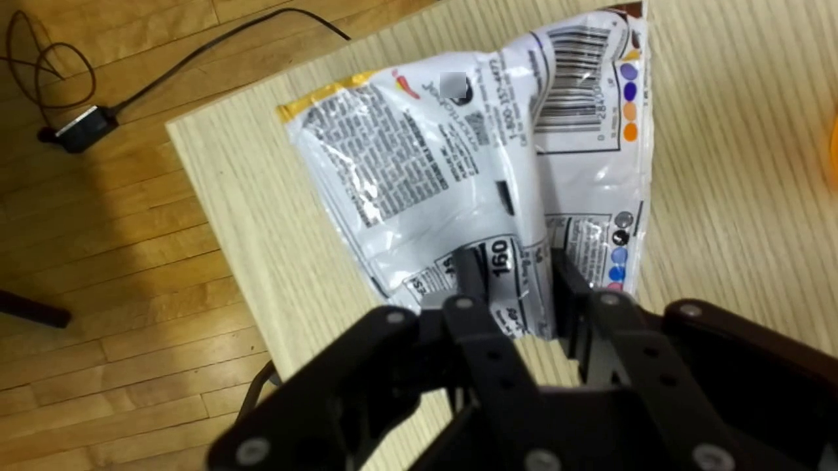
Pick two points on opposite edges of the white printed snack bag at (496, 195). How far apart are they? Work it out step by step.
Actual size ≈ 9.0 cm
Endpoints: (459, 51), (532, 335)
Apparent size = √((532 − 459)² + (335 − 51)²) = 293 px
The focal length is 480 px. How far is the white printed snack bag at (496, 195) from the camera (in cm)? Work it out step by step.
Distance from the camera = focal length × actual size / apparent size = 480 × 9.0 / 293 = 14.7 cm
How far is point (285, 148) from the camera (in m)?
0.197
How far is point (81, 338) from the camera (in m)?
1.047
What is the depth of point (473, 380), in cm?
8.9
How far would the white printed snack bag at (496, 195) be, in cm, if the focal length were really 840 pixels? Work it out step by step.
Distance from the camera = focal length × actual size / apparent size = 840 × 9.0 / 293 = 25.8 cm
